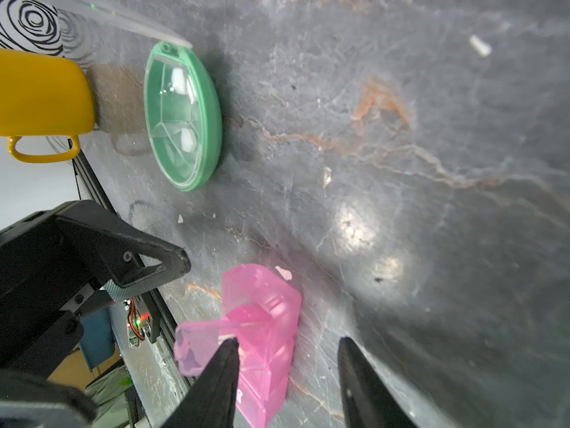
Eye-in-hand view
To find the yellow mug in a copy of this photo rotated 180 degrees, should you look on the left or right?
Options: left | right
right
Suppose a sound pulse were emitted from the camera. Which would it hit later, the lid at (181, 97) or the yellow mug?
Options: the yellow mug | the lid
the yellow mug
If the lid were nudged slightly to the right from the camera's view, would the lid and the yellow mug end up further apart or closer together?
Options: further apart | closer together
further apart
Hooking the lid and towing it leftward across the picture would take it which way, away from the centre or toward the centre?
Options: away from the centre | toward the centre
away from the centre
